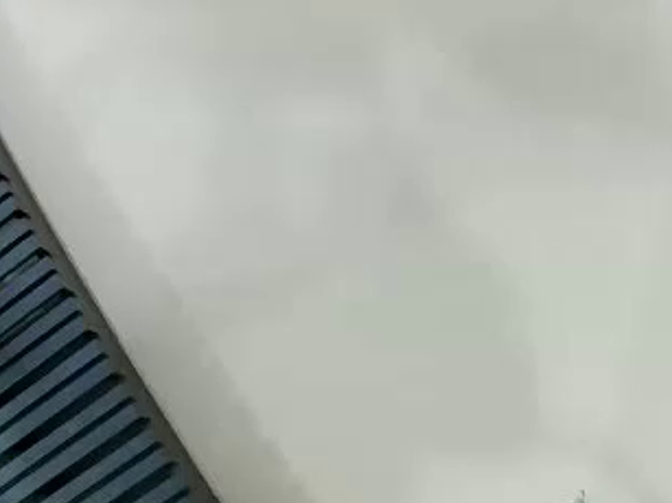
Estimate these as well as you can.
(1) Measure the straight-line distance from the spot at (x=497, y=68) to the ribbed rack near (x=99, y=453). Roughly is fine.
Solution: About 179 mm
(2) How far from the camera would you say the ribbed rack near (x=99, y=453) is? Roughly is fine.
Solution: About 225 mm
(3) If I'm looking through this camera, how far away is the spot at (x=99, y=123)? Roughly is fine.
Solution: About 269 mm
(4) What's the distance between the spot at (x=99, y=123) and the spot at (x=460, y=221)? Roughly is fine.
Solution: About 129 mm
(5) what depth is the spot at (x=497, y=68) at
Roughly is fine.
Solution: About 261 mm
